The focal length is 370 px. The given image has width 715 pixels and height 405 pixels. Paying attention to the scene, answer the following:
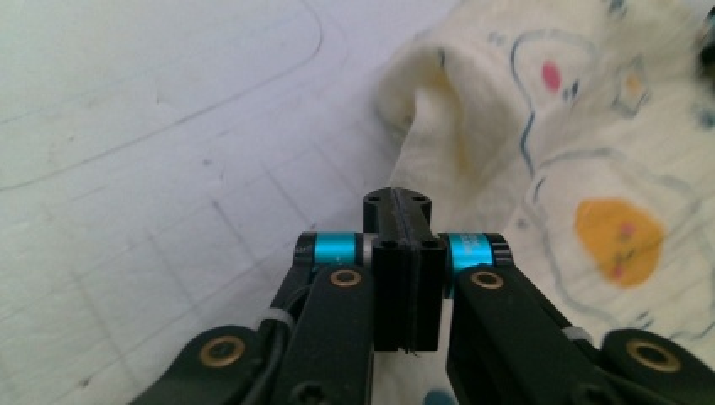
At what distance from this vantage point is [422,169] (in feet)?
0.35

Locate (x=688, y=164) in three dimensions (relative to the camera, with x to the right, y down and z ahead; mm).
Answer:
(154, -18, 169)

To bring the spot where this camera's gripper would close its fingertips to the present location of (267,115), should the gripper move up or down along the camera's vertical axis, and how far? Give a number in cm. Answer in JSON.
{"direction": "up", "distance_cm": 3.8}

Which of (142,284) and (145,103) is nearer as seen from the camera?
(142,284)

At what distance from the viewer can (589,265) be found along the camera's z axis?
0.431ft

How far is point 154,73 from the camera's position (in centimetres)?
12.8

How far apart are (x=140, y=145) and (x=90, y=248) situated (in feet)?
0.11

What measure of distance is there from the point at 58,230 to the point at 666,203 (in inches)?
8.54

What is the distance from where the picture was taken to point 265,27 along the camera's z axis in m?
0.15

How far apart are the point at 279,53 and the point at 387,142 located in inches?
2.23

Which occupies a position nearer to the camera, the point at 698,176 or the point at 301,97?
the point at 301,97

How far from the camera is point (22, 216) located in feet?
0.32

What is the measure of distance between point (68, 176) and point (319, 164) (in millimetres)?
74

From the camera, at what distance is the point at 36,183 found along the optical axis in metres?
0.10

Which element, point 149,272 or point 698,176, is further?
point 698,176

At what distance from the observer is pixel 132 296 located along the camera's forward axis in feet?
0.31

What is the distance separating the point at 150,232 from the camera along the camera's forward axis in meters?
0.10

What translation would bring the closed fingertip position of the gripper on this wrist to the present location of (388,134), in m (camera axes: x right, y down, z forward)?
(0.002, -0.033, 0.025)

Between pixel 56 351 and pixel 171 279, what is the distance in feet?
0.09

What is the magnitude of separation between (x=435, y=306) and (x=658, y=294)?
0.11m

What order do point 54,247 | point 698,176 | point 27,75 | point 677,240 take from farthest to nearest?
point 698,176, point 677,240, point 27,75, point 54,247

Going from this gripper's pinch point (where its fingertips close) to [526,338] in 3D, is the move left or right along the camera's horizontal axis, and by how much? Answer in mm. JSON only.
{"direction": "right", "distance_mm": 17}

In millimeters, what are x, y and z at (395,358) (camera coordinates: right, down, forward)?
(10, 42, 99)

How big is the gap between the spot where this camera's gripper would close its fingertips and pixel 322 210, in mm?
22

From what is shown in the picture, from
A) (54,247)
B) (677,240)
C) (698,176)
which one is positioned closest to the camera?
(54,247)

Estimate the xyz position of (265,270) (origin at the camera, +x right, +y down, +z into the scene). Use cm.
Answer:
(-2.6, 2.0, 10.5)

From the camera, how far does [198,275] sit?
10.1cm
